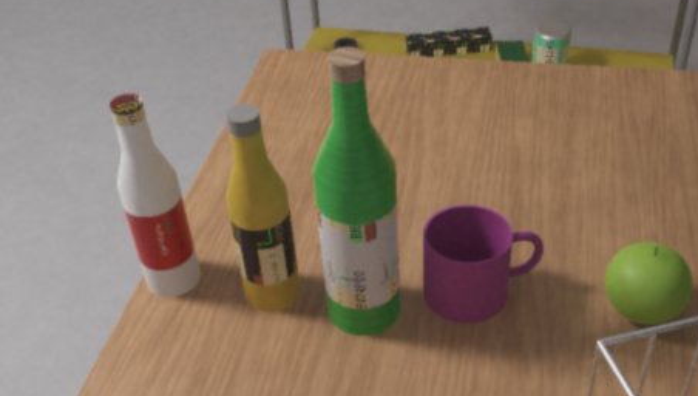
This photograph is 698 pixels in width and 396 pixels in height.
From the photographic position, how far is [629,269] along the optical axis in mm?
828

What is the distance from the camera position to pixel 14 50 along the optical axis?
268.5 cm

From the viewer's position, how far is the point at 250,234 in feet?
2.746

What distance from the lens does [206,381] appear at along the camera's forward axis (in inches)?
33.04

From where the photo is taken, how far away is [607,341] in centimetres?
66.3

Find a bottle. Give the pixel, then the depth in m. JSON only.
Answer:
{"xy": [260, 217], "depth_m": 0.823}

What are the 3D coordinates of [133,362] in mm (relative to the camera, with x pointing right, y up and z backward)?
(-218, -166, -863)

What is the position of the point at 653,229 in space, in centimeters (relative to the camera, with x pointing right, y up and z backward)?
(34.2, -3.6, -96.8)

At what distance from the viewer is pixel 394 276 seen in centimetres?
84.3

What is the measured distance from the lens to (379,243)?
0.798 meters

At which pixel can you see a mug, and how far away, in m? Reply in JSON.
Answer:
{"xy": [474, 282], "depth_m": 0.839}

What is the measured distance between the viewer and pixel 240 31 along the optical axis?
105.80 inches
